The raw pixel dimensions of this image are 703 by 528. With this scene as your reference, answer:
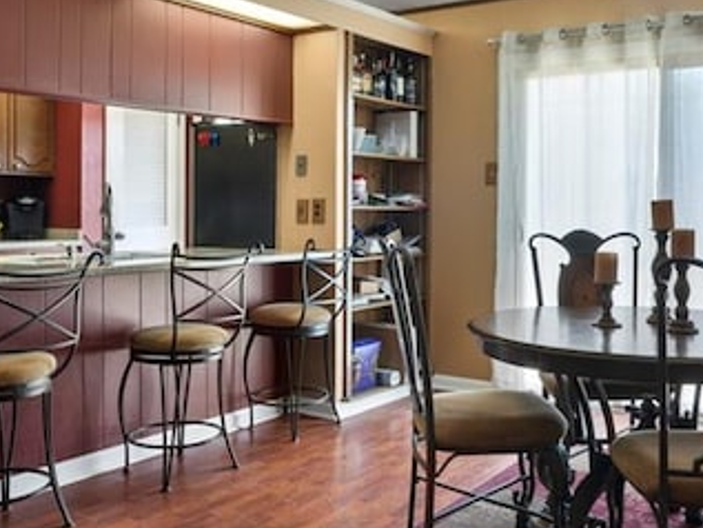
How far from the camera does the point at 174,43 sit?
12.9ft

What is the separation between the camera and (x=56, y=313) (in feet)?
11.2

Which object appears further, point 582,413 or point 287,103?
point 287,103

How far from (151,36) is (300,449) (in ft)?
6.87

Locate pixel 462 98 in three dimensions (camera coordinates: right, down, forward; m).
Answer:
(0.72, -1.07, 5.09)

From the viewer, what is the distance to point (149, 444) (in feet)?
12.6

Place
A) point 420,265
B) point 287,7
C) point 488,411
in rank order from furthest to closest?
point 420,265 → point 287,7 → point 488,411

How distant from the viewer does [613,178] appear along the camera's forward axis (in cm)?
443

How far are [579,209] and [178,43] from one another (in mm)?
2391

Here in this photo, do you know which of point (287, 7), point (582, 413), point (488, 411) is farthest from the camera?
point (287, 7)

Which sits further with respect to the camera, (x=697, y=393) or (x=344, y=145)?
(x=344, y=145)

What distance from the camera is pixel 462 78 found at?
508 centimetres

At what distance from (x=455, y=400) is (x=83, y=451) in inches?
68.2

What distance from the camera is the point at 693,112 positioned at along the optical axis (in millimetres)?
4125

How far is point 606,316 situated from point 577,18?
2.56 meters

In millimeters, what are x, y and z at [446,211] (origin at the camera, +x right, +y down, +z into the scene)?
(630, -346, 5206)

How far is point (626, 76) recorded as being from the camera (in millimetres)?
4361

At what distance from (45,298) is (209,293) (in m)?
0.87

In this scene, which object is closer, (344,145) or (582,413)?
(582,413)

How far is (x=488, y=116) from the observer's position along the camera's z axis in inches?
196

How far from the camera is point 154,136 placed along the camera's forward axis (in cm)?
626

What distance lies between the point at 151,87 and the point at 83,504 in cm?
187

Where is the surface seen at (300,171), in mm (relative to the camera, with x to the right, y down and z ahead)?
(-291, -539, 4645)
